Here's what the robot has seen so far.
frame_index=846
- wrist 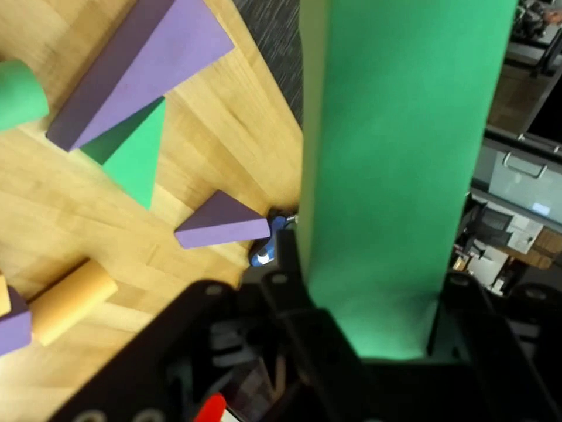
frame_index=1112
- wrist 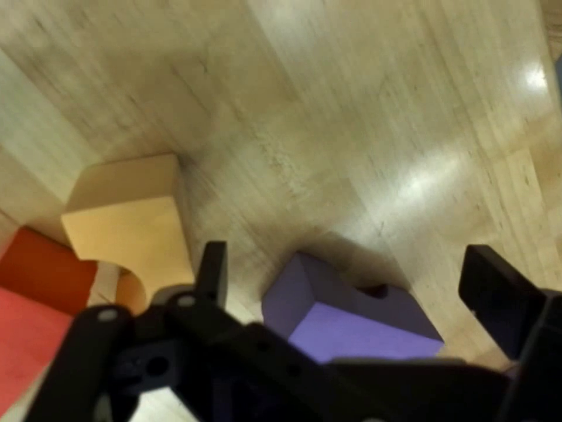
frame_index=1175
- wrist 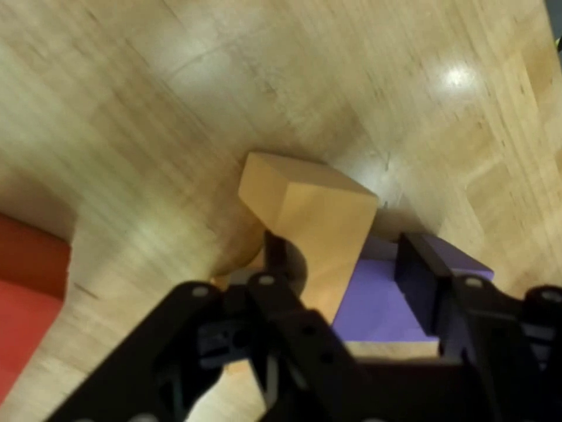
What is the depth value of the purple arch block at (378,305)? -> 0.171 m
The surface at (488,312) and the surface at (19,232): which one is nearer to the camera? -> The surface at (488,312)
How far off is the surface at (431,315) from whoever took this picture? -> 0.137 m
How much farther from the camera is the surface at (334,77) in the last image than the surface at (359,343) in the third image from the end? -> 0.029 m
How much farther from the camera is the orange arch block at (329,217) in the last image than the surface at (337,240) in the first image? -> 0.025 m
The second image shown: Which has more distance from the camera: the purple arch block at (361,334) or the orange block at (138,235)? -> The purple arch block
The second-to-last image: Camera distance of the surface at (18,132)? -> 0.157 m
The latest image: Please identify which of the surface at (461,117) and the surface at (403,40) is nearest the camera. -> The surface at (403,40)
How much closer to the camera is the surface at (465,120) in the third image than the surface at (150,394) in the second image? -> 0.043 m
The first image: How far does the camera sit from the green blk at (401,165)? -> 0.109 m
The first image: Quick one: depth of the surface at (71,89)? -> 0.312 m
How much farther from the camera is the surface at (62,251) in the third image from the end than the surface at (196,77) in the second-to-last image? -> 0.223 m
